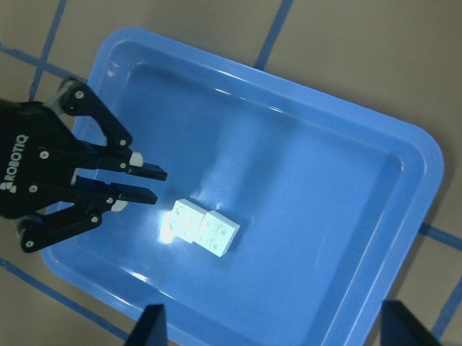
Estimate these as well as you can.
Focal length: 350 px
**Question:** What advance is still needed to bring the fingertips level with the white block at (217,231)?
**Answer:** Roughly 17.3 cm.

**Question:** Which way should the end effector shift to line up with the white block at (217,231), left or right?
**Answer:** Left!

